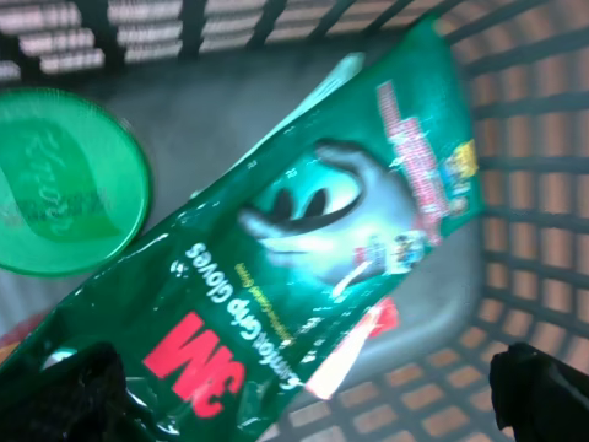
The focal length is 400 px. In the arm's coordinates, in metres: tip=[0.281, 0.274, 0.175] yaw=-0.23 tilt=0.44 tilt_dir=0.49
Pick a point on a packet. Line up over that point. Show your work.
Packet: at (227, 302)
Where the gripper would land: (242, 259)
Error right in the image ≈ -0.008 m
Error up in the image ≈ -0.020 m
Image right, in the arm's axes = (cos(yaw), sin(yaw)) = (cos(-0.23), sin(-0.23)) = (0.974, -0.228)
Image up, in the arm's axes = (-sin(yaw), cos(yaw)) = (0.228, 0.974)
Move = error right · image right + error up · image up = -0.008 · (0.974, -0.228) + (-0.020) · (0.228, 0.974) = (-0.012, -0.018) m
Target = tip + move = (0.281, 0.274) + (-0.012, -0.018) = (0.269, 0.256) m
Distance to move = √((-0.012)² + (-0.018)²) = 0.022 m
Lined up before the move (within 0.02 m)? 0.022 ≥ 0.02, so no
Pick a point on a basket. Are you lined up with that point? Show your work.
Basket: at (571, 275)
Where the gripper would land: (242, 259)
Error right in the image ≈ 0.193 m
Error up in the image ≈ -0.022 m
Image right, in the arm's axes = (cos(yaw), sin(yaw)) = (cos(-0.23), sin(-0.23)) = (0.974, -0.228)
Image up, in the arm's axes = (-sin(yaw), cos(yaw)) = (0.228, 0.974)
Move = error right · image right + error up · image up = 0.193 · (0.974, -0.228) + (-0.022) · (0.228, 0.974) = (0.183, -0.065) m
Target = tip + move = (0.281, 0.274) + (0.183, -0.065) = (0.464, 0.209) m
Distance to move = √(0.183² + (-0.065)²) = 0.194 m
Lined up (within 0.02 m)? 0.194 ≥ 0.02, so no
